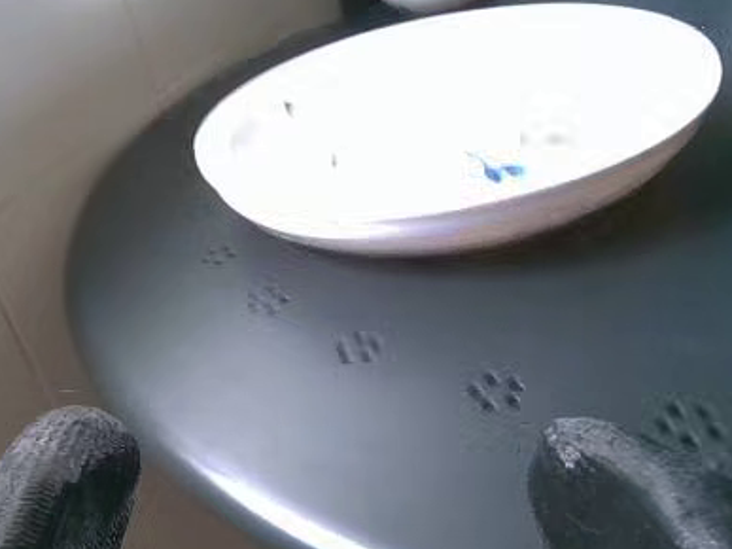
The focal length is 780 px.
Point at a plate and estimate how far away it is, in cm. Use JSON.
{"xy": [468, 118], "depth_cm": 38.9}
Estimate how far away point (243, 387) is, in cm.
28.3
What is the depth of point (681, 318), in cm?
25.0
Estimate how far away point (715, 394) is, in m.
0.22
